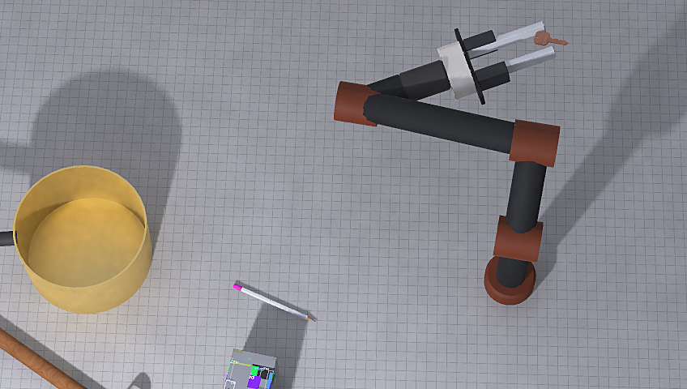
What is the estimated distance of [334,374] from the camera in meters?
2.894

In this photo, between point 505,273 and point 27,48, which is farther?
point 27,48

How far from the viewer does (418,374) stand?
113.93 inches

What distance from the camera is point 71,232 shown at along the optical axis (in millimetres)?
2982

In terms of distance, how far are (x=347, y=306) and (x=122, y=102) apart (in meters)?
0.500

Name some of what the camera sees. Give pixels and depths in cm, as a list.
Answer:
- key (546,39): 286.0 cm
- pot (83,238): 297.9 cm

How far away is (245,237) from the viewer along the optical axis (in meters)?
2.982

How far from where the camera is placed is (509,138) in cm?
272.5

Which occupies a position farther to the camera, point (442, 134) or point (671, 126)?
point (671, 126)

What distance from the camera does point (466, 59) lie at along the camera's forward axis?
2.857m

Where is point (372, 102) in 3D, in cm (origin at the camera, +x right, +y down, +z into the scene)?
(4.2, -13.5, 283.2)

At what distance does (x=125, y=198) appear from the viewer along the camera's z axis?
2962 millimetres

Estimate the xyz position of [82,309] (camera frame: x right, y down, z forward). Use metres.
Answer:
(-0.395, 0.173, 2.912)

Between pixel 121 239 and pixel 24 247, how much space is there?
150 millimetres

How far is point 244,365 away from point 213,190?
32.7 centimetres

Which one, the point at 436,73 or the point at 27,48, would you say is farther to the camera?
the point at 27,48

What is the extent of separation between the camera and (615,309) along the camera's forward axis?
9.623 feet

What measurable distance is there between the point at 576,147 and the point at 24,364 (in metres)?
0.920
